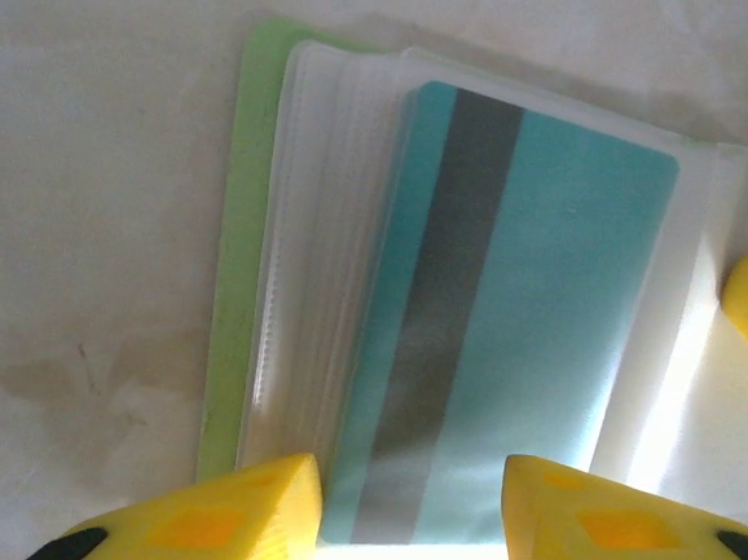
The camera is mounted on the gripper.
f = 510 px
From the end effector fingertips to the teal credit card seen at (x=544, y=303) it is 4.3 cm.
To bring the jaws onto the lime-green card holder seen at (x=233, y=303) vertically in the wrist view, the gripper should travel 3.1 cm up.
The side-to-side move that centers the gripper on the lime-green card holder seen at (x=233, y=303) is 3.1 cm to the left.
The range from the camera to the lime-green card holder seen at (x=233, y=303) is 8.9 cm.
